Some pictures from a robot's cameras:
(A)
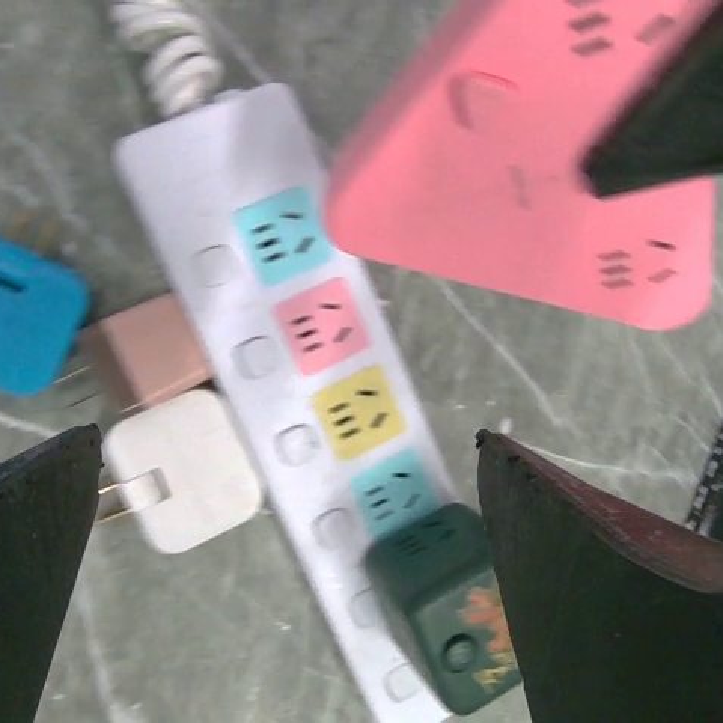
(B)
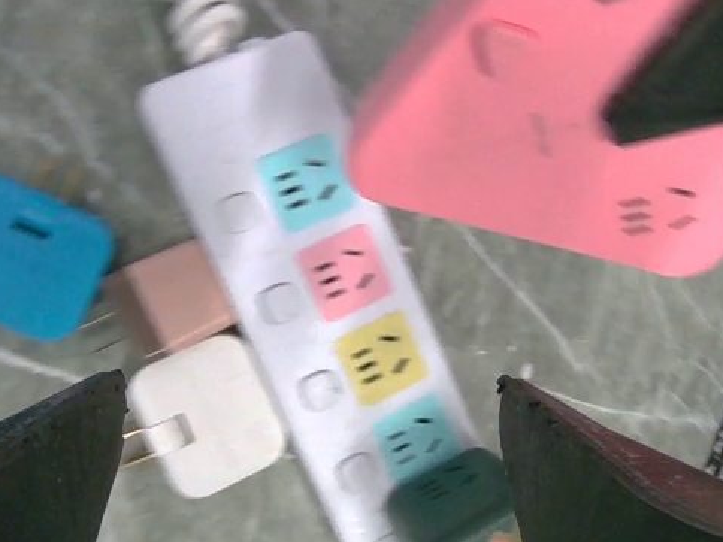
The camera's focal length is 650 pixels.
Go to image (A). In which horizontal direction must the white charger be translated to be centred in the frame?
right
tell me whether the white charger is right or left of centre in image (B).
left
